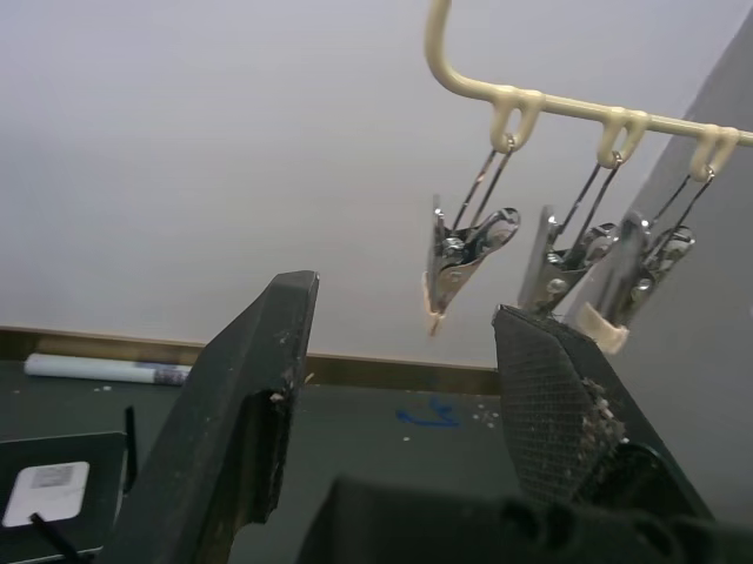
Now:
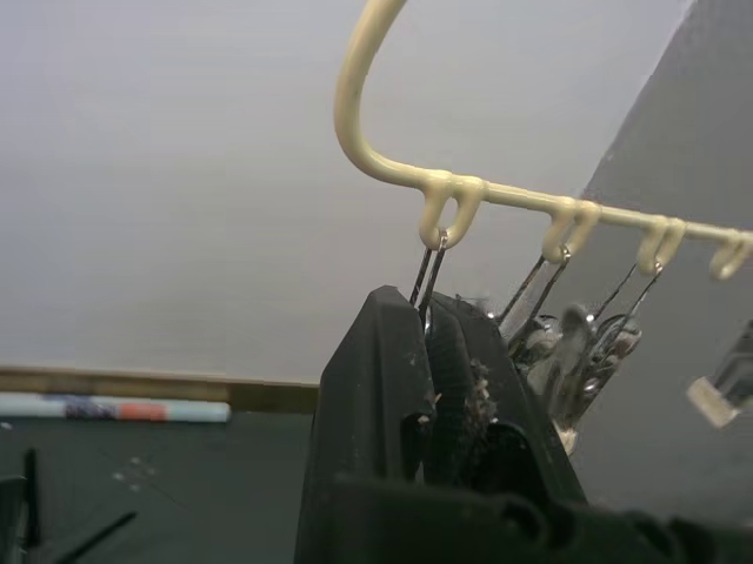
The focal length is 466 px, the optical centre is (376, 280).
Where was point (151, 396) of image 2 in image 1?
hidden
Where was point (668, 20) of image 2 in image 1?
out of view
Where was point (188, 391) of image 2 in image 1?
hidden
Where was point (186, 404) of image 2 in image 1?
hidden
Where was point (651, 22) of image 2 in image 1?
out of view
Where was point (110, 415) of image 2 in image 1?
hidden
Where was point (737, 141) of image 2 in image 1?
out of view
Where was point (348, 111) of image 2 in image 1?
moved
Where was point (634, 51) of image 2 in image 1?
out of view
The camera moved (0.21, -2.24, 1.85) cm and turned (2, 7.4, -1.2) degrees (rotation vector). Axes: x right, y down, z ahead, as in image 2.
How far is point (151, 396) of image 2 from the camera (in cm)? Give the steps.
In image 1: hidden, so can't triangulate
Depth ≈ 88.5 cm
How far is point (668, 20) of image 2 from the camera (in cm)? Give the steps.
In image 1: out of view, so can't triangulate
Depth ≈ 70.8 cm
